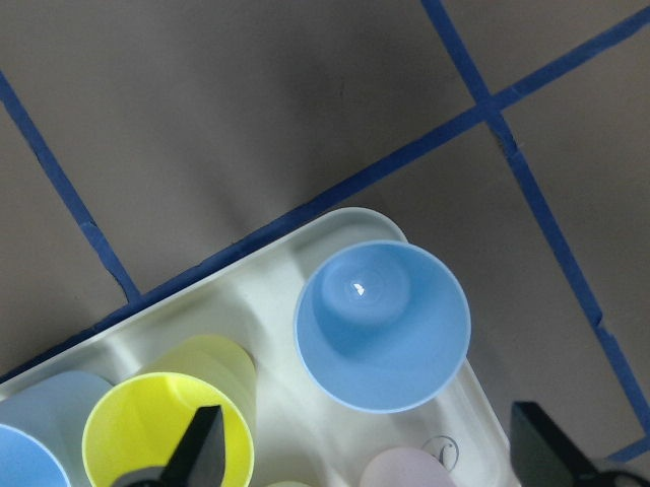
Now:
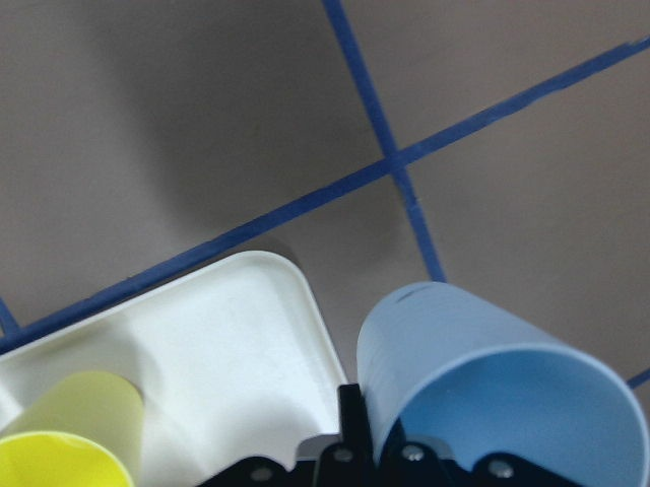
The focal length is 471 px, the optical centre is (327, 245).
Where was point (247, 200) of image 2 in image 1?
[339, 160]
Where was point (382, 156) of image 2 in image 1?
[473, 103]
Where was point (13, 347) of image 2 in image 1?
[136, 314]
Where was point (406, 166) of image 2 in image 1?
[502, 112]
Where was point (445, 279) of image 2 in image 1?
[559, 232]
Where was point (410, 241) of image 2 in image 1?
[513, 191]
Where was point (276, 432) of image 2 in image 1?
hidden
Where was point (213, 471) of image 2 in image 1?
[323, 440]
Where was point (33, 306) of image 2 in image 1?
[151, 275]
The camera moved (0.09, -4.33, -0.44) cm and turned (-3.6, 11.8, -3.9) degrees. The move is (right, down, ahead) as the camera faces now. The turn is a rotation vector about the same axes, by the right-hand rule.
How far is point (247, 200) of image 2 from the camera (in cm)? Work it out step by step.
In image 1: (339, 160)
Lens distortion: small
Corrected for the turn = (339, 160) rotated by (3.6, -11.8, 3.9) degrees = (248, 125)
Shift in y = 125 − 200 = -75 px
Pixels from centre = 125 − 245 = -120 px
Depth = (focal length × move down − pixels from centre × move ahead) / shift = (471 × (-4.33) − (-120) × (-0.44)) / (-75) = (-2039.43 − 52.8) / (-75) = -2092.23 / (-75) = 27.9 cm
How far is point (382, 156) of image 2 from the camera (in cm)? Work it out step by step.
In image 1: (473, 103)
Lens distortion: small
Corrected for the turn = (473, 103) rotated by (3.6, -11.8, 3.9) degrees = (384, 84)
Shift in y = 84 − 156 = -72 px
Pixels from centre = 84 − 245 = -161 px
Depth = (focal length × move down − pixels from centre × move ahead) / shift = (471 × (-4.33) − (-161) × (-0.44)) / (-72) = (-2039.43 − 70.84) / (-72) = -2110.27 / (-72) = 29.3 cm
